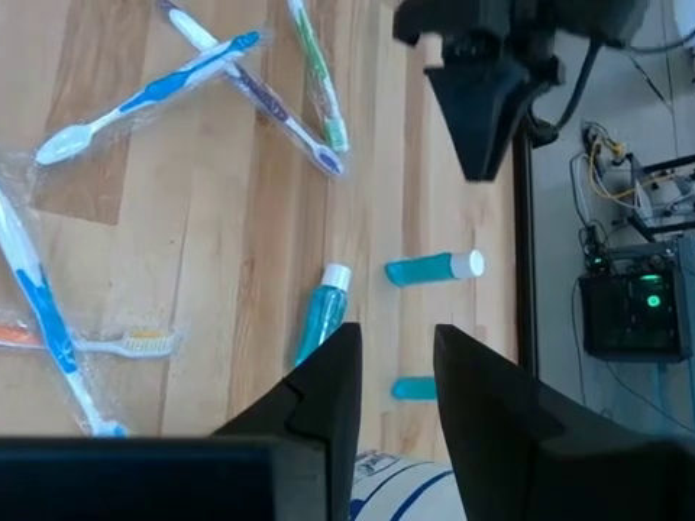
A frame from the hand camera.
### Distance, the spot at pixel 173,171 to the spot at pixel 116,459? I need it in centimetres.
31.2 cm

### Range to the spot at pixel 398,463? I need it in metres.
0.218 m

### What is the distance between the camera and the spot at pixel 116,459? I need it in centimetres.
3.5 cm

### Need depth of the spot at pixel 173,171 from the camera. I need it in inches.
12.6 in

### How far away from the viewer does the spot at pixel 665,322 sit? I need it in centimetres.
264.7 cm

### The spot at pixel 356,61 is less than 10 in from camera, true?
no

